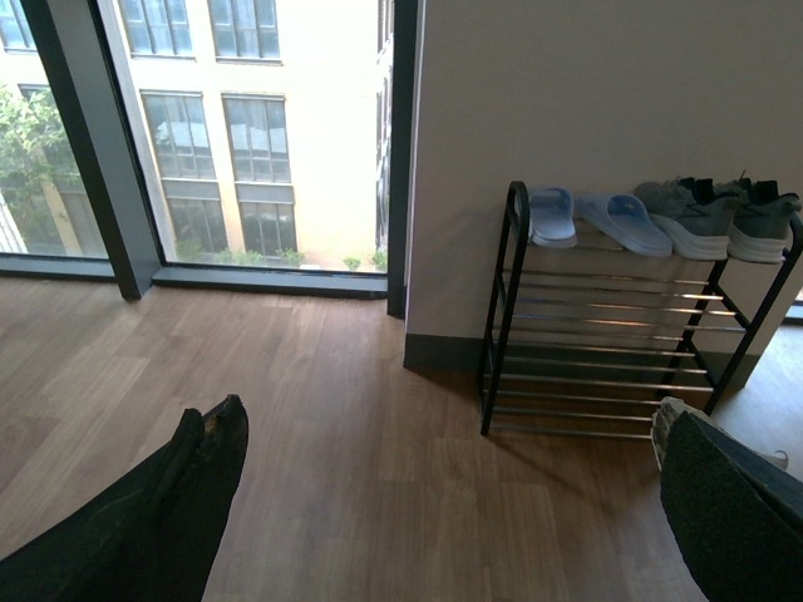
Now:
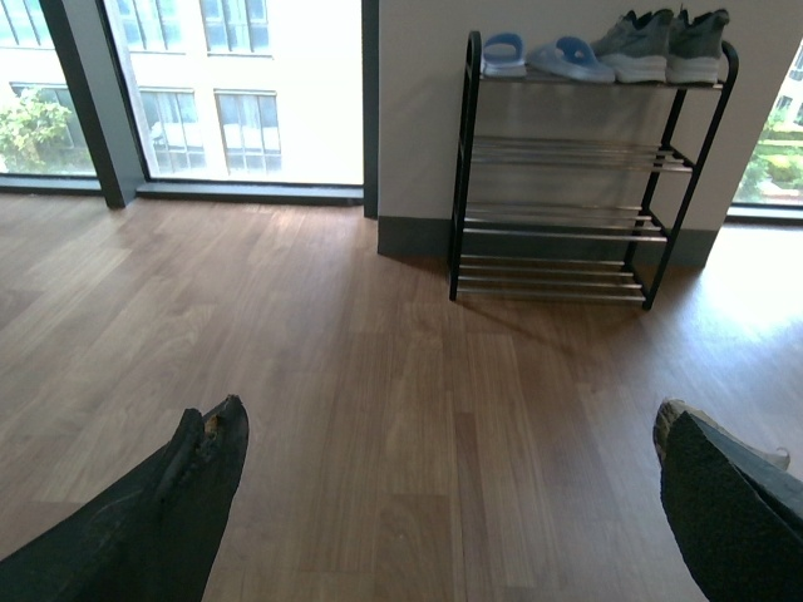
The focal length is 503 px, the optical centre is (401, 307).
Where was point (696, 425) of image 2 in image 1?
on the gripper
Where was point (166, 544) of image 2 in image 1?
on the gripper
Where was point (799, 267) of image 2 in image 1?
out of view
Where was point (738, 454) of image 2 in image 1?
on the gripper
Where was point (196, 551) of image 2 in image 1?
on the gripper
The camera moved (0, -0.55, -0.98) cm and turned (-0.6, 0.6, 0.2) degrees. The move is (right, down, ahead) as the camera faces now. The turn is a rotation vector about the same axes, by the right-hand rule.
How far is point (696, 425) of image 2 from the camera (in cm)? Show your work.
Match in image 1: it moves with the camera, so can't triangulate
Depth by eye ≈ 8.8 cm
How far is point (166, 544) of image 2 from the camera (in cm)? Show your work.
Match in image 1: it moves with the camera, so can't triangulate
Depth by eye ≈ 7.1 cm
